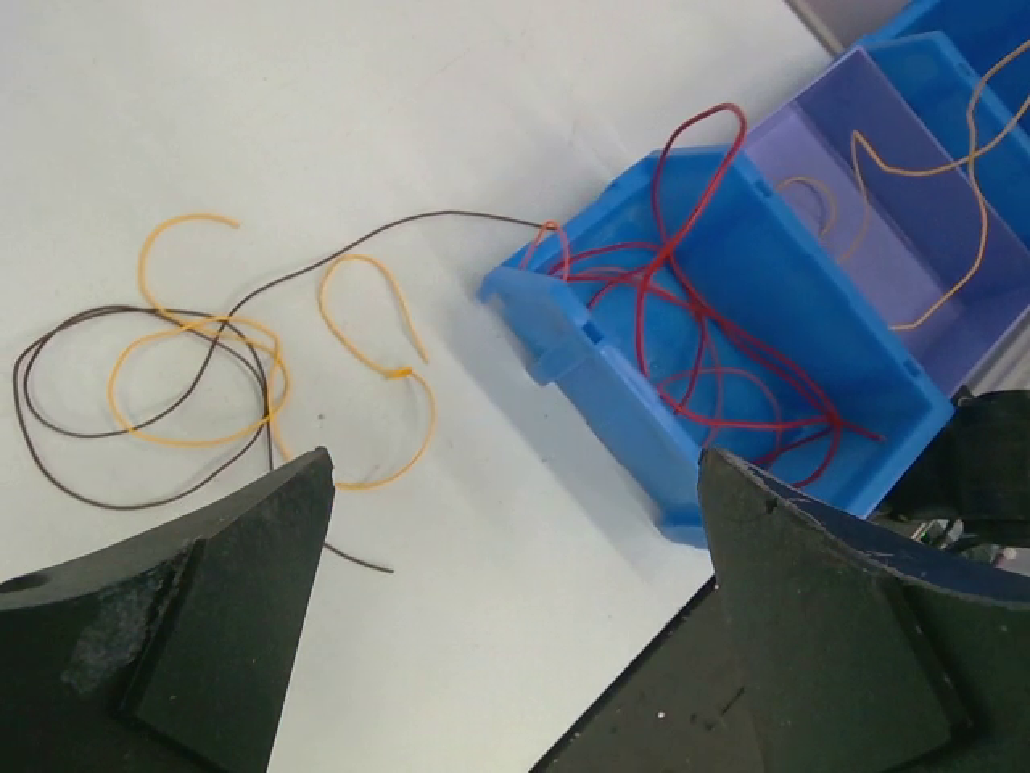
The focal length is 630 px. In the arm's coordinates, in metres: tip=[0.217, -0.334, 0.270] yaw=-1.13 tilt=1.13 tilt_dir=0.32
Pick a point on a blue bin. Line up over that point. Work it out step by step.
Blue bin: pixel (749, 256)
Spot straight below the gripper: (425, 514)
Error right in the picture: about 0.196 m
Error up in the picture: about 0.158 m
Picture right, in the arm's axes = (cos(yaw), sin(yaw)) = (cos(-1.13), sin(-1.13)) = (0.427, -0.904)
Picture up, in the arm's axes = (-sin(yaw), cos(yaw)) = (0.904, 0.427)
Move = error right * picture right + error up * picture up = 0.196 * (0.427, -0.904) + 0.158 * (0.904, 0.427) = (0.227, -0.110) m
New position = tip + move = (0.217, -0.334) + (0.227, -0.110) = (0.444, -0.444) m
Length of the move = sqrt(0.227^2 + (-0.110)^2) = 0.252 m
Lined up before the move (within 0.02 m)? 0.252 >= 0.02, so no
